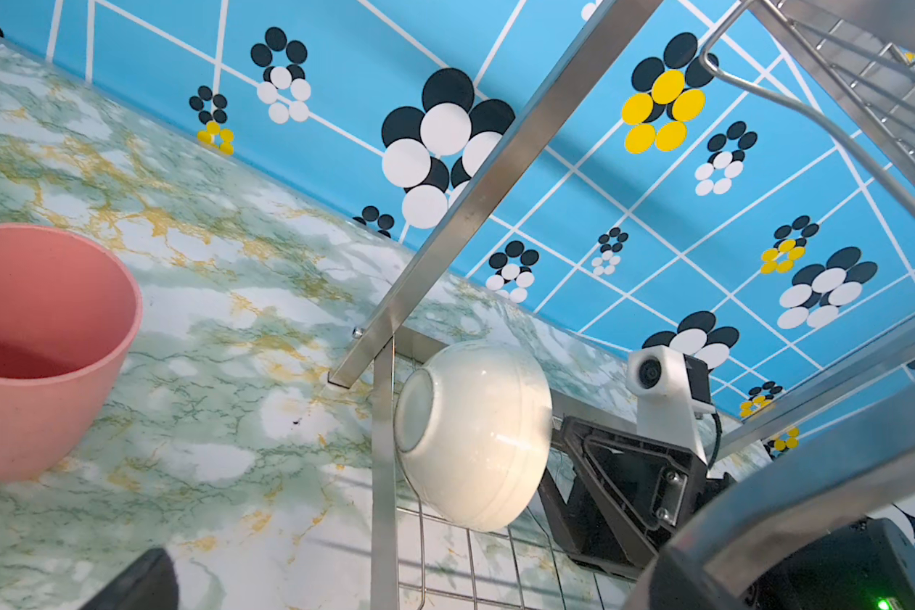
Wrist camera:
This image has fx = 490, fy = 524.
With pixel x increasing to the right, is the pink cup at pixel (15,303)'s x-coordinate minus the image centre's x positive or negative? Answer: Negative.
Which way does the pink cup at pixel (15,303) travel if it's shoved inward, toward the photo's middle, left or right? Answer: Right.
